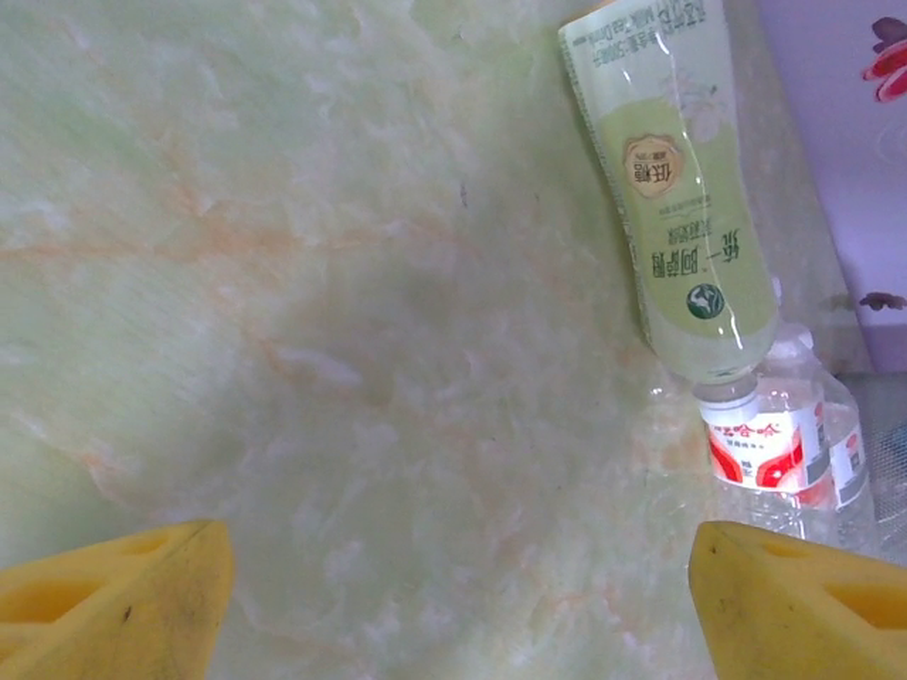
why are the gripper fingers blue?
they're actually yellow
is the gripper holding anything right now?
no, it's open and empty
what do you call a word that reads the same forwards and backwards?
it's called a palindrome.
how far forward along the gripper's axis is the green-labelled bottle near (x=673, y=213) relative to the finger tips
Report lengths in cm. Just the number.
16.8
What's the horizontal offset of the green-labelled bottle near (x=673, y=213) from the tool tip in this view? Report lengths in cm.
9.1 right
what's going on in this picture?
a few plastic drink bottles are on a marble-patterned surface, seen from above with two yellow gripper fingers at the bottom edge.
